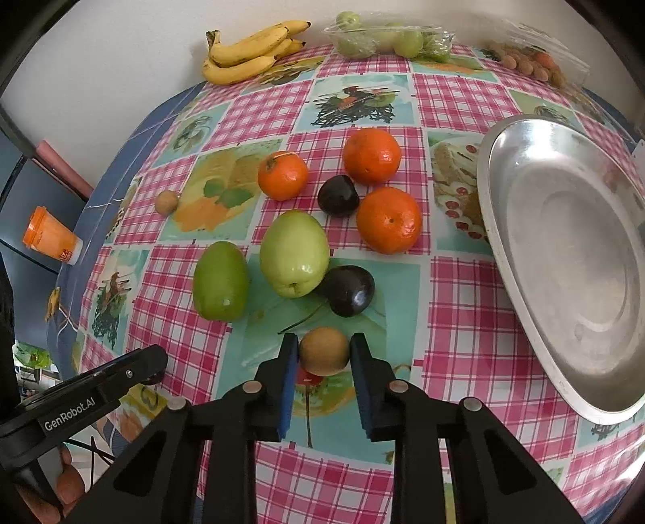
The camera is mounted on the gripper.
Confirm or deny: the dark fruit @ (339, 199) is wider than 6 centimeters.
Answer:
No
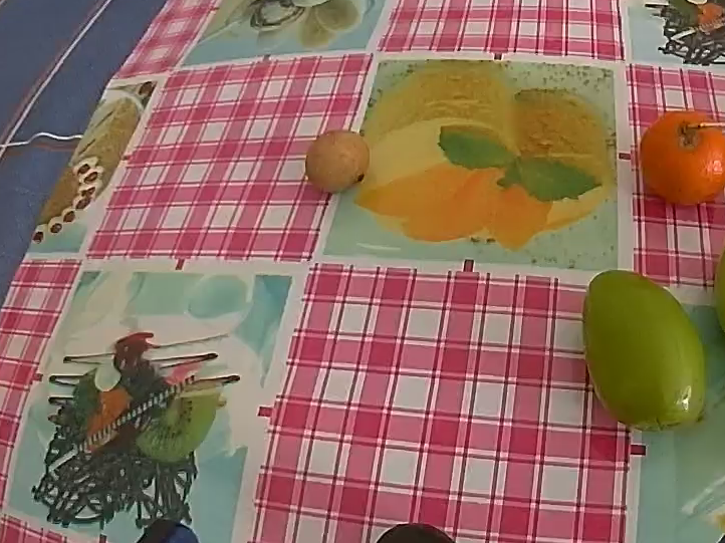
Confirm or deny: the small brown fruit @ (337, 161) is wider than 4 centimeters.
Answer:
No
